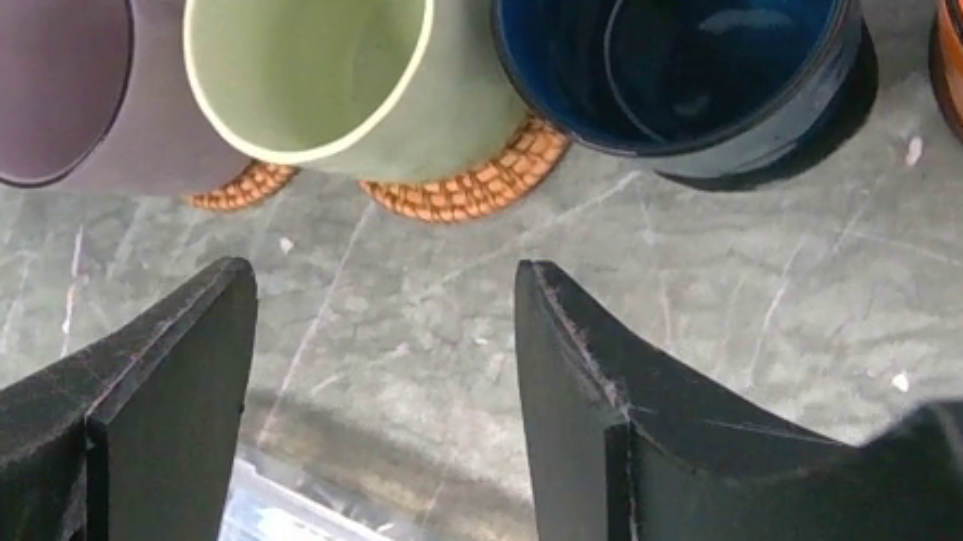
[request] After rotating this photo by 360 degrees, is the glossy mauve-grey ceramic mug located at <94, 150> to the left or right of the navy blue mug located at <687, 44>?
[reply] Left
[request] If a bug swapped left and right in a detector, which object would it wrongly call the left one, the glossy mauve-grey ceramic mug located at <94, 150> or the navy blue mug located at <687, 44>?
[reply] The navy blue mug
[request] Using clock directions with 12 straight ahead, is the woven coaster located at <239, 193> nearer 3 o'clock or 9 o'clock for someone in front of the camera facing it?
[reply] 3 o'clock
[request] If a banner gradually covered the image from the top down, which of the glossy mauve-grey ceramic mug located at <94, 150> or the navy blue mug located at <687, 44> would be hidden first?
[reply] The navy blue mug
